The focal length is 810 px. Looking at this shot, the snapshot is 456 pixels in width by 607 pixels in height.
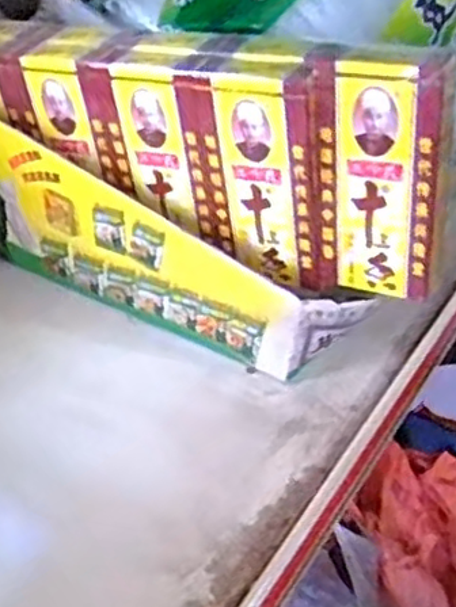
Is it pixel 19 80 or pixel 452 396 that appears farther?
pixel 452 396

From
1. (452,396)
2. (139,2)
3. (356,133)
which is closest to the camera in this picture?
(356,133)

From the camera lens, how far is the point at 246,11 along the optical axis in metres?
0.432

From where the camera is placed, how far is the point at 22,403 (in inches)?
16.28

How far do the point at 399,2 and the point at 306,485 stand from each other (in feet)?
0.846

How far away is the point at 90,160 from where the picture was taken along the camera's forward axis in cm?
45.3

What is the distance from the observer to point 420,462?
747 mm

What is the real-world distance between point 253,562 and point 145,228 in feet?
0.588

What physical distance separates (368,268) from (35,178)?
0.616 feet

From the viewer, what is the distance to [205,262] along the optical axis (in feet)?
1.349

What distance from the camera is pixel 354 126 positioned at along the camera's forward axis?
37.4 centimetres

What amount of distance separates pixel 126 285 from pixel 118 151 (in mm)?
73

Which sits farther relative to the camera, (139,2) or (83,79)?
(139,2)

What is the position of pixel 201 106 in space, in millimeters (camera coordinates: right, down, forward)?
(-13, -95, 397)

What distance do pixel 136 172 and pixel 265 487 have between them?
0.185m

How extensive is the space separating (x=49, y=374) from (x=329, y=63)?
210 mm

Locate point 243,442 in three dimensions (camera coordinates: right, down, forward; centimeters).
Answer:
(0.7, 6.8, 39.1)

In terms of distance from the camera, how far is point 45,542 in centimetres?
35.6

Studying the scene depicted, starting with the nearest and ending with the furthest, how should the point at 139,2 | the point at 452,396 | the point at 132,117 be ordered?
the point at 132,117
the point at 139,2
the point at 452,396

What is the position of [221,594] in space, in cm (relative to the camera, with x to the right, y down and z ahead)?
(-0.3, 12.3, 33.4)

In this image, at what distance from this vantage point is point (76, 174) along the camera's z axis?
16.93 inches

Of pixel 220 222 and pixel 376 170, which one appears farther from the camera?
pixel 220 222

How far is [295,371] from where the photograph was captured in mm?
416
